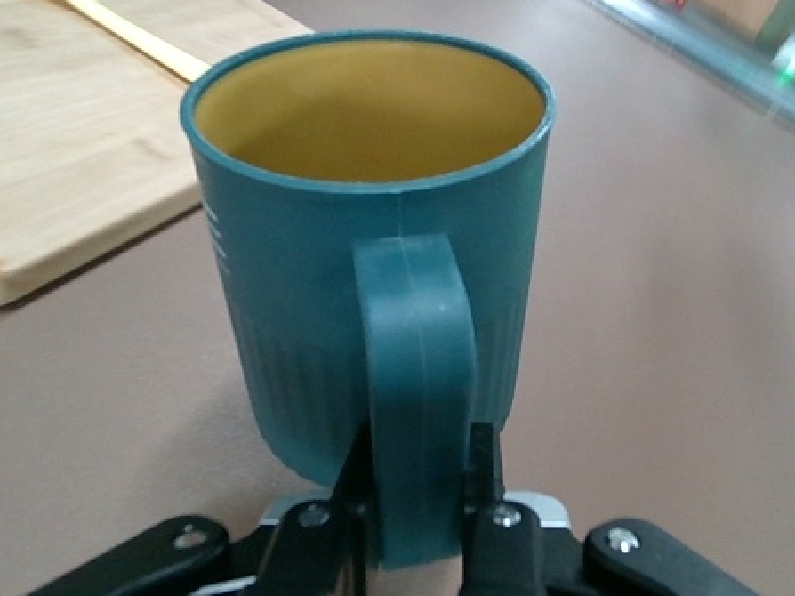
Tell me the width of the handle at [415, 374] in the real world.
0.7 inches.
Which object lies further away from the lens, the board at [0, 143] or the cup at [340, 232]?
The board.
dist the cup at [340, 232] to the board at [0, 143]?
8.5 inches.
